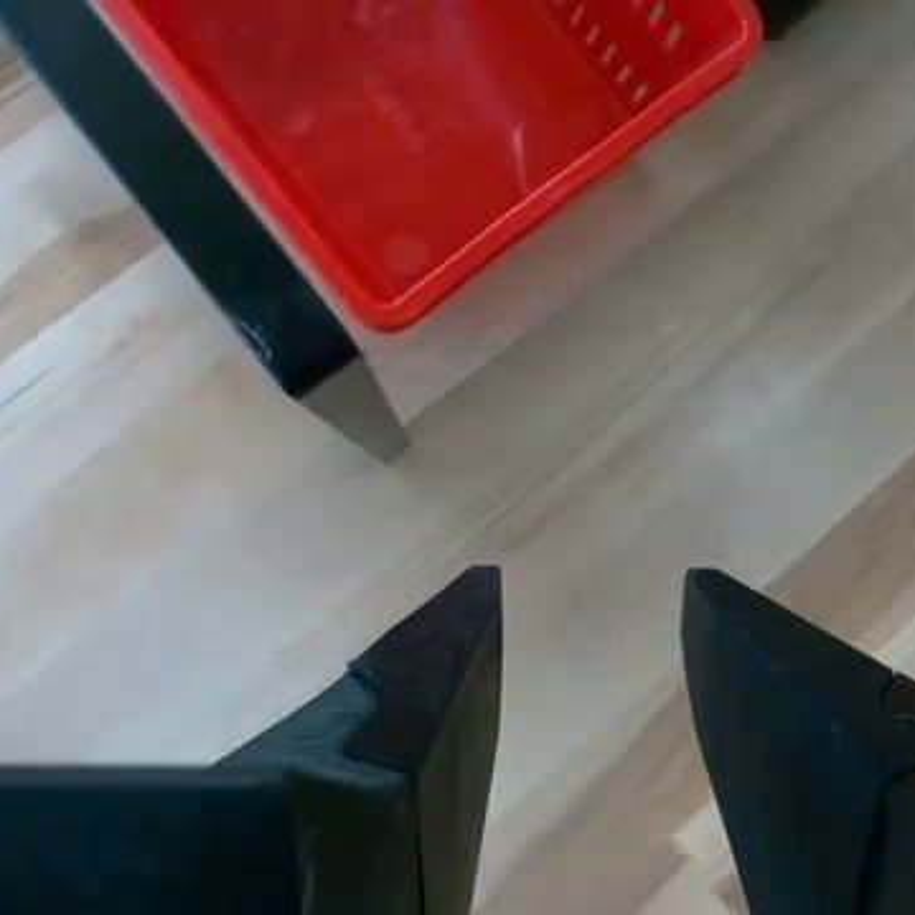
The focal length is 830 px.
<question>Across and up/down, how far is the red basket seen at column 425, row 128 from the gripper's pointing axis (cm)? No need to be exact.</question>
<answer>left: 4 cm; up: 7 cm</answer>
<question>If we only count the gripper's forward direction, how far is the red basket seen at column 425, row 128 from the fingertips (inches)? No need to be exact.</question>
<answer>roughly 6 in</answer>
